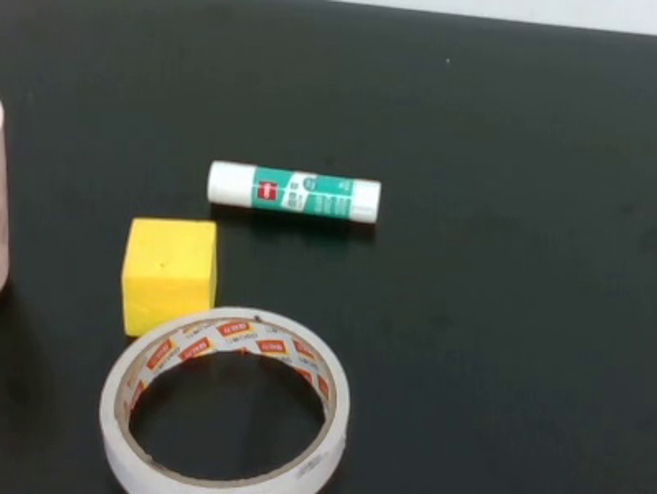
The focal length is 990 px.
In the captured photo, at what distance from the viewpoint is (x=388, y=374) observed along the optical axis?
0.44 metres

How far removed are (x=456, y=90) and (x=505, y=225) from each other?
13.0 cm

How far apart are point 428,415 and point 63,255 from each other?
19.1 cm

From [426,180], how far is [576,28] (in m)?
0.22

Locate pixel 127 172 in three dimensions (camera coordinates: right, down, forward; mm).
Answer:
(-106, -40, 536)

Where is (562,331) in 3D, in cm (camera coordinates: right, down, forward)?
(11.1, 4.0, 47.1)

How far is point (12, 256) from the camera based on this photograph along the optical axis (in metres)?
0.48

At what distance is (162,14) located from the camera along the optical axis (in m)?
0.66

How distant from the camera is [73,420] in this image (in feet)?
1.35

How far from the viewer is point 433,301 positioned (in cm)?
47.9

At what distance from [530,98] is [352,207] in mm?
174

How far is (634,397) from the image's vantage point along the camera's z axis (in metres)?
0.44

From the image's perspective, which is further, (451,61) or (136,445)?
(451,61)

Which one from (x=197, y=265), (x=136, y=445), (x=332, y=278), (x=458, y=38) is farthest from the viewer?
(x=458, y=38)

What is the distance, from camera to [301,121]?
1.914 ft

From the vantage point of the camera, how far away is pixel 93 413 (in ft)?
1.37

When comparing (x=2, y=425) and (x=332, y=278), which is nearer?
(x=2, y=425)

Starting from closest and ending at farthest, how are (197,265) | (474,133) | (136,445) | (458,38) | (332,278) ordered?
(136,445)
(197,265)
(332,278)
(474,133)
(458,38)

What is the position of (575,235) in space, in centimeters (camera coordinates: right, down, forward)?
(13.1, -0.6, 52.4)

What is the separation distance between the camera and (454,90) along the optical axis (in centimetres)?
62.1

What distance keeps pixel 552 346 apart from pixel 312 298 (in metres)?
0.12

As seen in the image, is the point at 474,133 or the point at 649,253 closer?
the point at 649,253

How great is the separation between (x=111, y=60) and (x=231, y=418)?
0.28 meters
